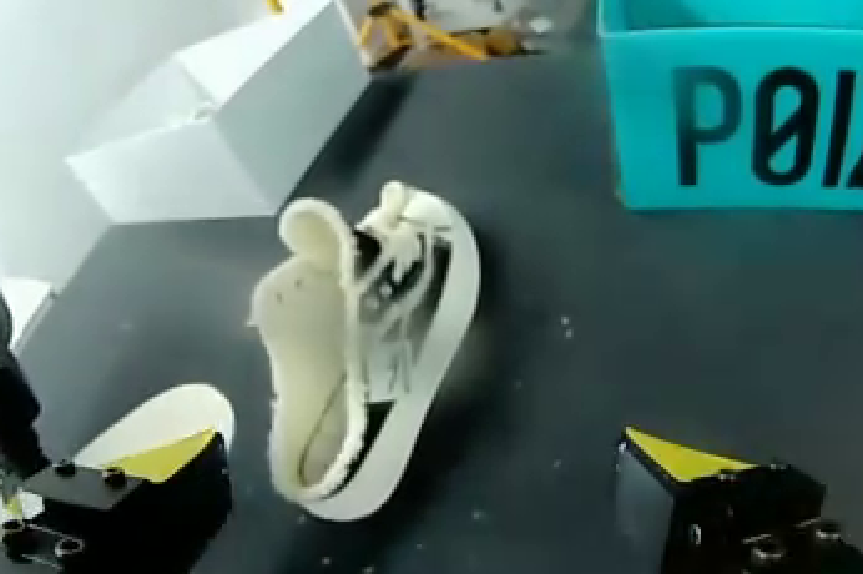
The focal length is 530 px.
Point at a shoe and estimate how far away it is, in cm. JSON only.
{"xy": [362, 315], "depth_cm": 29.7}
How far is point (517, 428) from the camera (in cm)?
31.6
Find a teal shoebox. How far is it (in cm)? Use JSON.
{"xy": [789, 66], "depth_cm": 26.3}
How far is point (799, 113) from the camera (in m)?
0.284
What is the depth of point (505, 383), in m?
0.341
